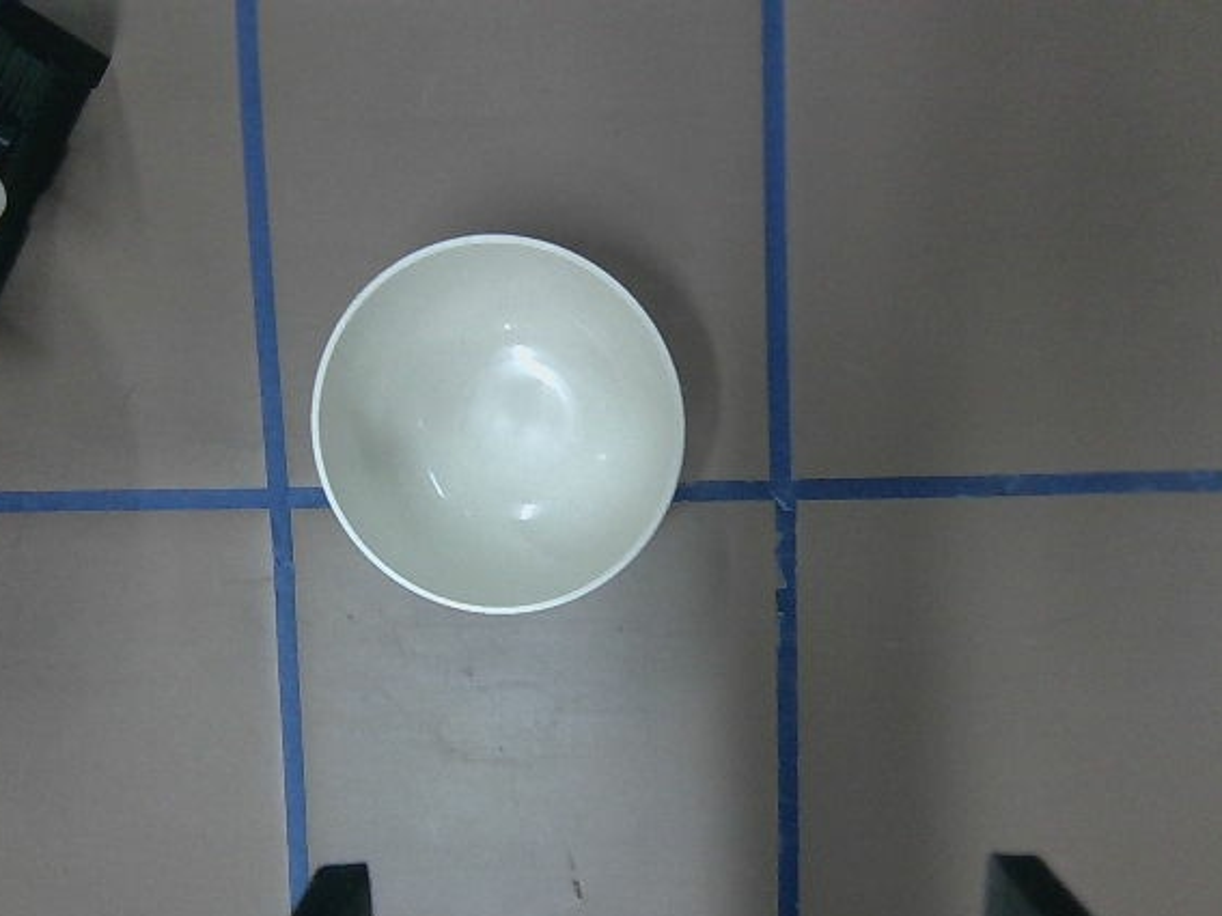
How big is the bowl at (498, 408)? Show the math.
Physical size ≈ 15.3 cm
Edges: (496, 236), (496, 613)
Size in the image = 613 − 236 = 377 px
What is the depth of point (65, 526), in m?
0.483
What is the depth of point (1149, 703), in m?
0.467
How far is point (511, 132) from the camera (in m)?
0.454
